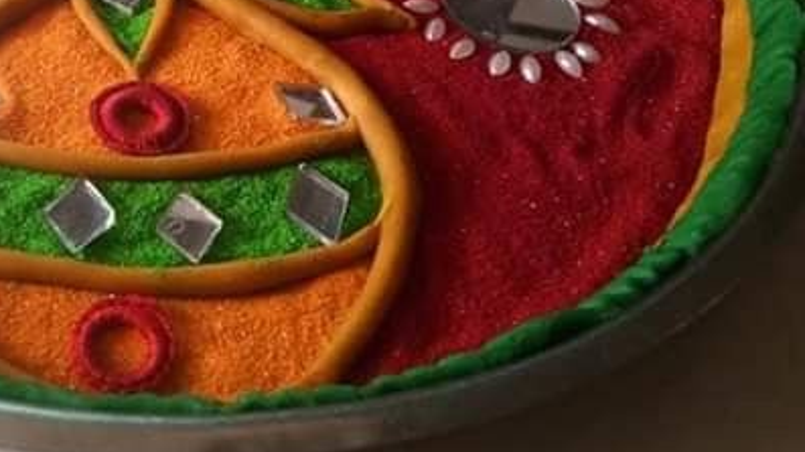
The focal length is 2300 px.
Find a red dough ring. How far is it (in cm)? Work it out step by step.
Position in the image: (140, 118)
Edges: (92, 110), (189, 126)
Size in the image = √((189 − 92)² + (126 − 110)²) = 98 px
Physical size ≈ 2.0 cm
Depth = focal length × physical size ÷ size in the image = 2300 × 2.0 ÷ 98 = 46.9 cm
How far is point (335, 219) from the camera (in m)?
0.453
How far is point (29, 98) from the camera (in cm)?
47.8
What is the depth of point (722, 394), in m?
0.423
